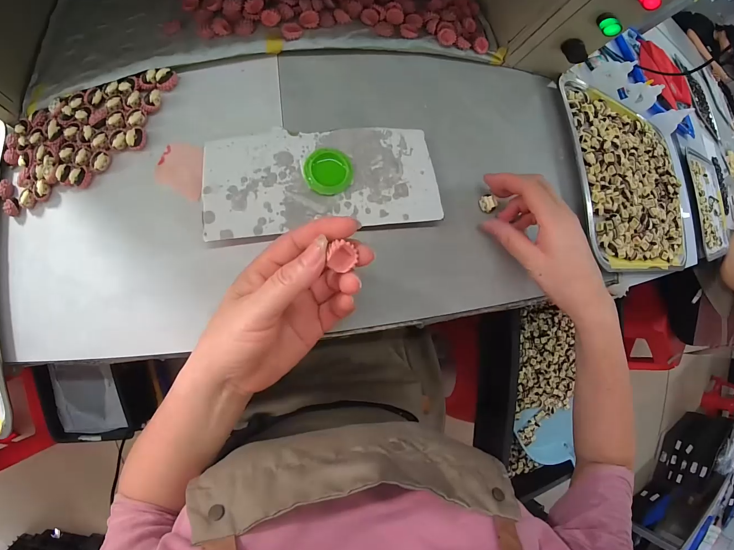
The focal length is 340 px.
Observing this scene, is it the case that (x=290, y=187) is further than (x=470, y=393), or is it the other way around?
(x=470, y=393)

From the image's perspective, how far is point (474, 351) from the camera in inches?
26.58

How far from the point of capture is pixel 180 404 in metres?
0.210

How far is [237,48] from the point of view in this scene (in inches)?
9.71

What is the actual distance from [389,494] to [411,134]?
286mm

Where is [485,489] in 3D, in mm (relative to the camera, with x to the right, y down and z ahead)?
(91, 152, 200)

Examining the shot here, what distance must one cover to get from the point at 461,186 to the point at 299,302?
0.606 ft

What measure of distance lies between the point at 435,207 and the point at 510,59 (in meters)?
0.241

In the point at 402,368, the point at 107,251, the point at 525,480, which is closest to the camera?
the point at 107,251

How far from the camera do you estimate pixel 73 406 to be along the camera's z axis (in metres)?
0.559

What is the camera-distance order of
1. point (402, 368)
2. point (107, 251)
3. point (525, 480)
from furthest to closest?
point (525, 480) → point (402, 368) → point (107, 251)

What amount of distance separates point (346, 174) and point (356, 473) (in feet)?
0.699

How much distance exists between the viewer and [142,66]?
0.220 metres

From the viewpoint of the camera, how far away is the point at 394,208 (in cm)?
27.2

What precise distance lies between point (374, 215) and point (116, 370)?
64.4 centimetres

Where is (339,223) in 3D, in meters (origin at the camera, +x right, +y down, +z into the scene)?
(-0.016, -0.030, 0.199)

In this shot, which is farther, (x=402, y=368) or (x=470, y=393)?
(x=470, y=393)

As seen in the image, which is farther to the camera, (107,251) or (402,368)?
(402,368)

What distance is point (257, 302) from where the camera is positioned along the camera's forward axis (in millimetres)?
194

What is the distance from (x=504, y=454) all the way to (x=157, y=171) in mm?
705

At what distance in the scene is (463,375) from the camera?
0.720 meters

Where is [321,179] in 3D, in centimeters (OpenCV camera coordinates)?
(-3.5, -7.4, 25.5)

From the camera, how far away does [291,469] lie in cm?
19.6
